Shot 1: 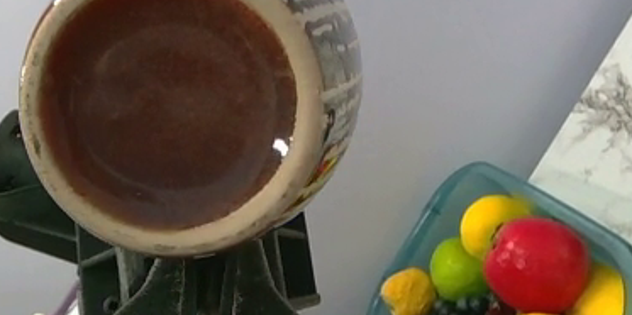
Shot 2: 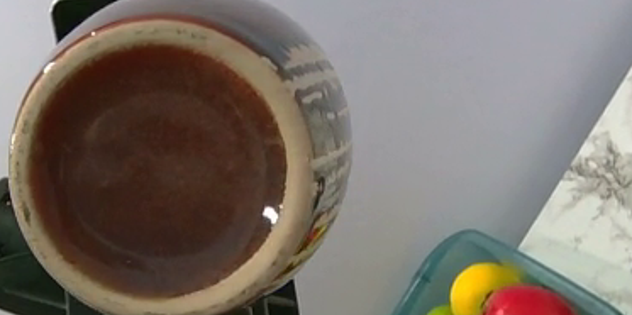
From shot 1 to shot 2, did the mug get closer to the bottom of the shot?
Yes.

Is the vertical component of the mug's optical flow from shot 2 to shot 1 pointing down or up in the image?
Up.

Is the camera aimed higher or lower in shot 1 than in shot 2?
Lower.

